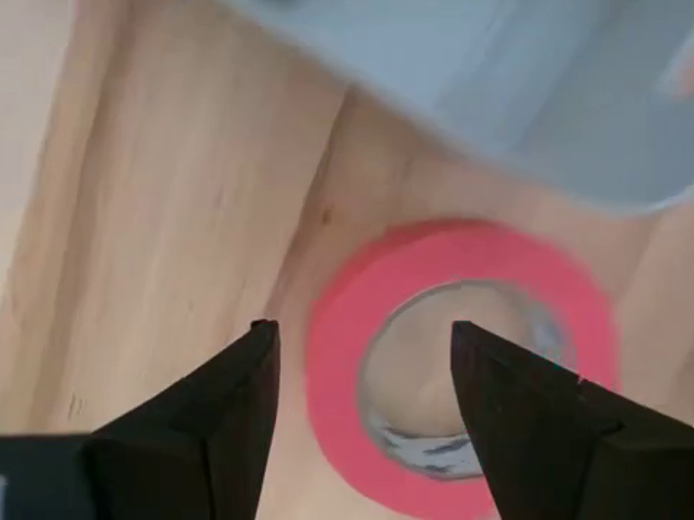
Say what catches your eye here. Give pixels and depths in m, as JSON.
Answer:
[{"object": "roll", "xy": [344, 312], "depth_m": 0.156}]

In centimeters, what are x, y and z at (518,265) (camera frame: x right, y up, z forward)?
(5.8, -0.2, 16.1)

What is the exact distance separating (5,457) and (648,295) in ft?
0.746

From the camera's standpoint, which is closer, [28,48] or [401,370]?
[28,48]

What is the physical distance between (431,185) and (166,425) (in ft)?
0.453

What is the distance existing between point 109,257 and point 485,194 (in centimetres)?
14.1

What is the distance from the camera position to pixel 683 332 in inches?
8.21

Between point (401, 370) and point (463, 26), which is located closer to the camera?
point (463, 26)

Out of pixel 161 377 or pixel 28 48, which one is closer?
pixel 28 48

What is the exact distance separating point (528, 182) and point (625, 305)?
0.233 ft

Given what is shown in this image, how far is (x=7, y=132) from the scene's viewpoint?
0.495 ft

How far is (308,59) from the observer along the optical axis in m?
0.160

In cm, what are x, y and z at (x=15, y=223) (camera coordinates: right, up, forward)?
(-11.6, 1.3, 15.7)

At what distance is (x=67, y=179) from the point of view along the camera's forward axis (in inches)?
6.17

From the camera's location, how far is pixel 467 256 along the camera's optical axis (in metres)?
0.158

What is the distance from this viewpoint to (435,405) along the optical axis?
196mm

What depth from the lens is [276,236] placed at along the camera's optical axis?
17.2 cm

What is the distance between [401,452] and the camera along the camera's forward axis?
18.1 cm
